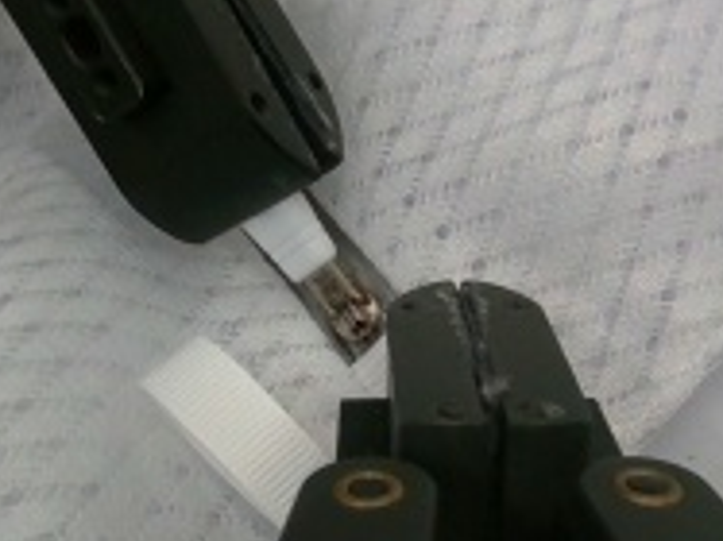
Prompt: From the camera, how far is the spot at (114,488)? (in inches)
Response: around 4 inches

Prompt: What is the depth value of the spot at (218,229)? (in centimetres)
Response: around 11 centimetres

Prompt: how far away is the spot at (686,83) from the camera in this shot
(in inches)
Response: around 5 inches

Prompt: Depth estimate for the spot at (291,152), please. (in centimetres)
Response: around 10 centimetres

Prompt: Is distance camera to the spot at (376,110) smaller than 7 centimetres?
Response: nope

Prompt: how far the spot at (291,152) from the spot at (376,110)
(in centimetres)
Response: around 3 centimetres

